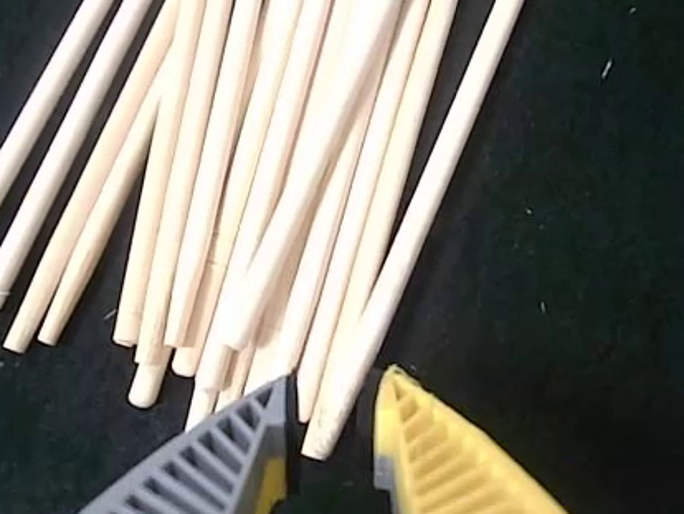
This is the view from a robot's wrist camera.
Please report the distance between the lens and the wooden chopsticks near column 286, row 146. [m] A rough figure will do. 0.16
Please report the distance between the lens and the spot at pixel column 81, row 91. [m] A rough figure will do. 0.17
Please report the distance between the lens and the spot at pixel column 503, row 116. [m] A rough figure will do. 0.15
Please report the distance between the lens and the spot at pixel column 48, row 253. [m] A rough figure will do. 0.16
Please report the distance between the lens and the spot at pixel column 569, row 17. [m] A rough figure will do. 0.16
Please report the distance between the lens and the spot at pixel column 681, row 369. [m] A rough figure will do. 0.14
